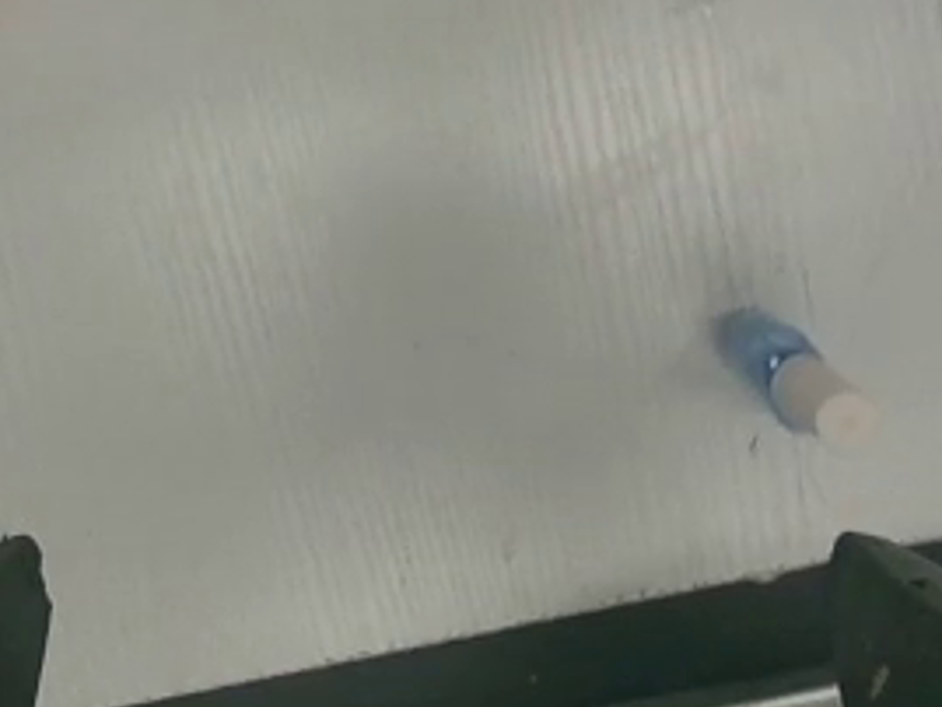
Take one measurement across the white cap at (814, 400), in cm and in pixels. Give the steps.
Actual size ~ 3.0 cm
Endpoints: (777, 370), (864, 441)
Apparent size = sqrt((864 - 777)**2 + (441 - 370)**2) = 112 px
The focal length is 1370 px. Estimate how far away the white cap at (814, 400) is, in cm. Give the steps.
Depth = focal length * actual size / apparent size = 1370 * 3.0 / 112 = 36.7 cm
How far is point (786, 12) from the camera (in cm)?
38.0
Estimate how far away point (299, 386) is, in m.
0.400
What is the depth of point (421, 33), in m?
0.381
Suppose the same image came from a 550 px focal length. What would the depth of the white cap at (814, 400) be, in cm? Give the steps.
Depth = focal length * actual size / apparent size = 550 * 3.0 / 112 = 14.7 cm
